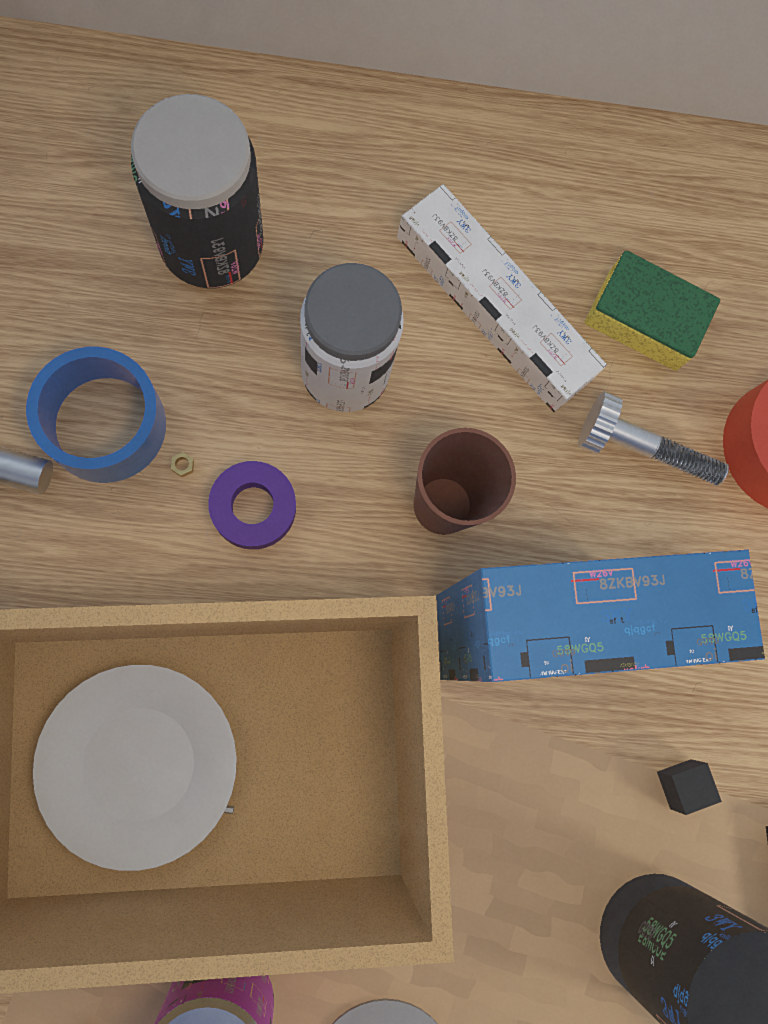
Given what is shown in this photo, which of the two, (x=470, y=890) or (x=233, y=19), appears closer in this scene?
(x=470, y=890)

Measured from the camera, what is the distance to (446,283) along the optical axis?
73.0cm

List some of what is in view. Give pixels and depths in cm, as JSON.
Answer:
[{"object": "box", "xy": [499, 298], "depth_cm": 70.6}]

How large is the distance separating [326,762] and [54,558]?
255 mm

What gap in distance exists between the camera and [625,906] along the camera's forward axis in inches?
25.20

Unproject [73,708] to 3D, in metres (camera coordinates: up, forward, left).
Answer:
(-0.140, 0.643, 0.222)

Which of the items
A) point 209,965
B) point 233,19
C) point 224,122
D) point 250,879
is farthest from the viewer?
point 233,19

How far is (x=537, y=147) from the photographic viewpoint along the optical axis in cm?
77.4

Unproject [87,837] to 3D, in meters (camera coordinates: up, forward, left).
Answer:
(-0.228, 0.630, 0.208)

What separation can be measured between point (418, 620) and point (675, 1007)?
27.2 cm

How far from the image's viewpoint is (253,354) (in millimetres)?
720

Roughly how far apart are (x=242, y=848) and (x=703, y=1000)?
1.047 feet

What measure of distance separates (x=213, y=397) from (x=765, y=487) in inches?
17.29

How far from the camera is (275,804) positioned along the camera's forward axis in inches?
25.87

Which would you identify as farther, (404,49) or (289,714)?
(404,49)

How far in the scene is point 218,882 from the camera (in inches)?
25.37

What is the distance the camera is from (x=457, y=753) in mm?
678

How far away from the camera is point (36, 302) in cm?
71.2
